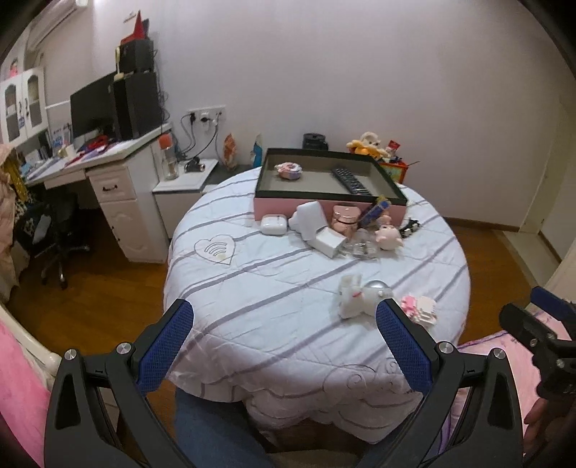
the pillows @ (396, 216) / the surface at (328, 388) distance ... pillows not visible
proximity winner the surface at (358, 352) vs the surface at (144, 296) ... the surface at (358, 352)
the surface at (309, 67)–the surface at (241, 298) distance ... 50 inches
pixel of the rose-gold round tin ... (344, 218)
